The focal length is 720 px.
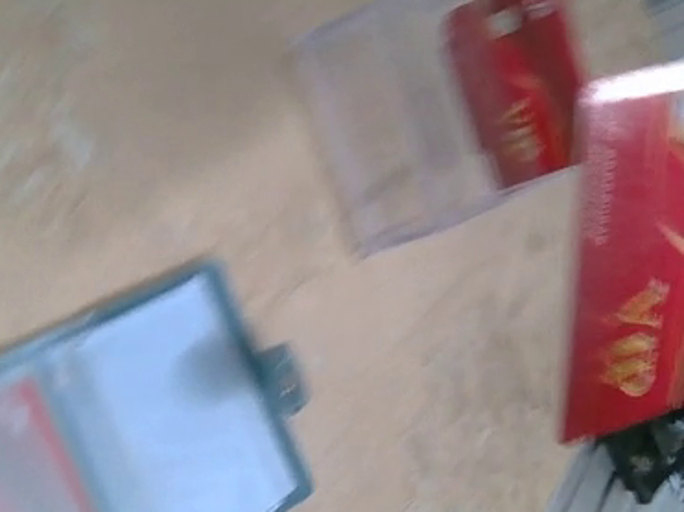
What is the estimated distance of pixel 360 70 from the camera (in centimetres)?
37.6

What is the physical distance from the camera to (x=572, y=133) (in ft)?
1.198

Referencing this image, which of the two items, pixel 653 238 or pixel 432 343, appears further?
pixel 432 343

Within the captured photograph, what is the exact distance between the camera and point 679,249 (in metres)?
0.161

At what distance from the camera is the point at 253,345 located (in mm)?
289

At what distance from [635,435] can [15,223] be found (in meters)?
0.427

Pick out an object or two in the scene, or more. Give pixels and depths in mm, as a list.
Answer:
- red credit card (655, 238): 157 mm

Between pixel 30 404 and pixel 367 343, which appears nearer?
pixel 30 404

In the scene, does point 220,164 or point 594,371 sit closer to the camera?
point 594,371

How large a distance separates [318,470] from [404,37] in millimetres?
239

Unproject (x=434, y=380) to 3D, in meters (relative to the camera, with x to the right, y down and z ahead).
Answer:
(0.047, 0.065, 0.373)

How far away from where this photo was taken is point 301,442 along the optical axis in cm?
30.2

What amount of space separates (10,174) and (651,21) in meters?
0.612

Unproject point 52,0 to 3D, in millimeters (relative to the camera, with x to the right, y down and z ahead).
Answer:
(-104, -92, 259)

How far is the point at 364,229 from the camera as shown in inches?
13.99

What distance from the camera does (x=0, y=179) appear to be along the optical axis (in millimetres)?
232

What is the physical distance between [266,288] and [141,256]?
2.38 inches

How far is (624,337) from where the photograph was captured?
16.4 centimetres
